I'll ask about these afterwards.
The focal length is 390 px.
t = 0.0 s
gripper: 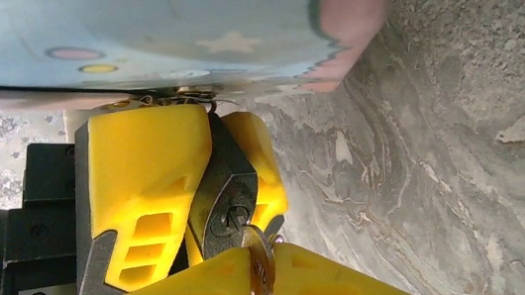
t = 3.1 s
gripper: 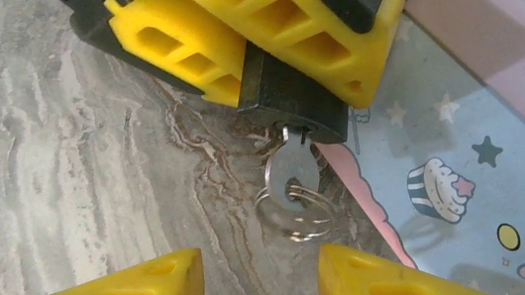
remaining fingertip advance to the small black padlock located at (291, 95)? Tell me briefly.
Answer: Around 12 mm to go.
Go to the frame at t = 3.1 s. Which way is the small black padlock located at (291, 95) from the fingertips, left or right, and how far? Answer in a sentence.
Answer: My estimate is 7 mm to the right.
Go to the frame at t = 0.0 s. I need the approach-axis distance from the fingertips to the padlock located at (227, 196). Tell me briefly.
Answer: Estimated 8 mm.
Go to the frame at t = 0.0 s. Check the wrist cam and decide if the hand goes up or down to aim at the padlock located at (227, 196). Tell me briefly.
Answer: Direction: up.
